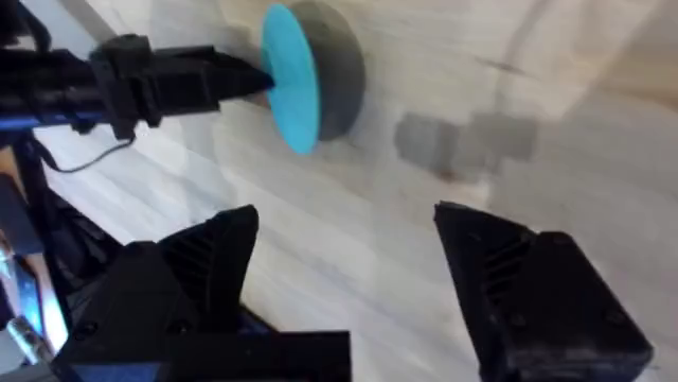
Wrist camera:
lens-to-point at <49, 94> distance - 28.9 cm
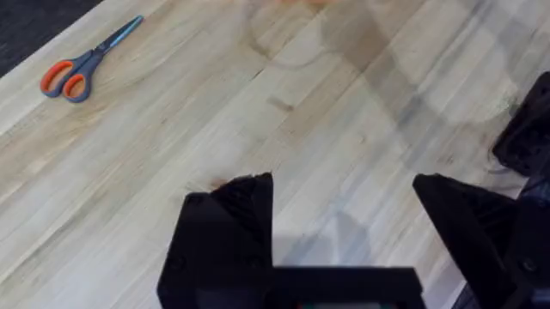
lens-to-point at <471, 109> distance - 53.3 cm
